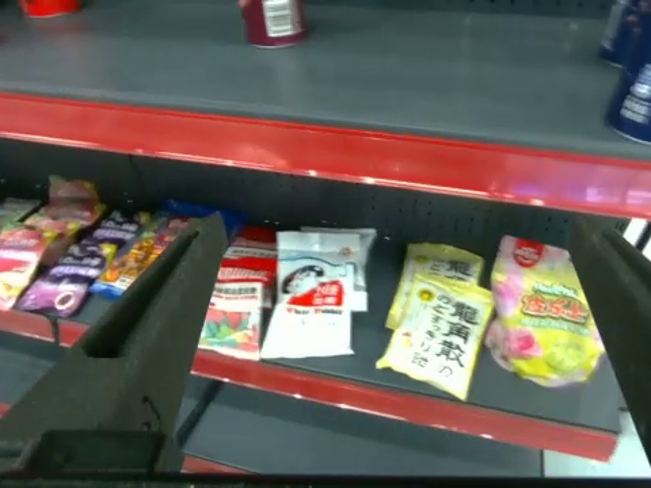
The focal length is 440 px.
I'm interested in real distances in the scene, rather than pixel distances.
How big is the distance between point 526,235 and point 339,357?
0.380 metres

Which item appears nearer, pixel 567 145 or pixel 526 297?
pixel 567 145

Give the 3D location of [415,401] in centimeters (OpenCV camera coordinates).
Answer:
(13.1, 22.7, 63.0)

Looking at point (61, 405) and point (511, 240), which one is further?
point (511, 240)

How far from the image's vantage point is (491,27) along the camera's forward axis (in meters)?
0.494

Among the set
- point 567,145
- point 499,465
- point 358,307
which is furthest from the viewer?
point 499,465

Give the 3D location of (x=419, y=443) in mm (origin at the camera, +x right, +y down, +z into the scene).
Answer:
(210, 442, 968)

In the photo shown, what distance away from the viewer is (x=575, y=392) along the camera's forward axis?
0.608 m

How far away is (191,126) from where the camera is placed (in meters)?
0.385

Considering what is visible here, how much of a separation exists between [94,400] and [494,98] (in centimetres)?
37.3

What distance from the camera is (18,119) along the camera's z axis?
1.462ft

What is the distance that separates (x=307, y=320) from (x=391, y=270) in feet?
0.611

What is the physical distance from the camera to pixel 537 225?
73.0 cm

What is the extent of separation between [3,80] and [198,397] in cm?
82.1

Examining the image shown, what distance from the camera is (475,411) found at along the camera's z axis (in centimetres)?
60.8

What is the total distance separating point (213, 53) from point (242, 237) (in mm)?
429

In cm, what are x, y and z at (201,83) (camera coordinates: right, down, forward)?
(-11.2, -14.6, 41.8)

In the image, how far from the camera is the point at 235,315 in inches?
28.21

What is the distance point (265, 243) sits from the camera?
2.786 feet

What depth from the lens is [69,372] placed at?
0.078 meters

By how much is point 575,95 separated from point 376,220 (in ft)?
1.580

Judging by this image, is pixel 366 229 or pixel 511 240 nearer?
pixel 511 240

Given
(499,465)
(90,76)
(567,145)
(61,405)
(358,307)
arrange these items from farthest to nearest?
(499,465) > (358,307) > (90,76) > (567,145) > (61,405)
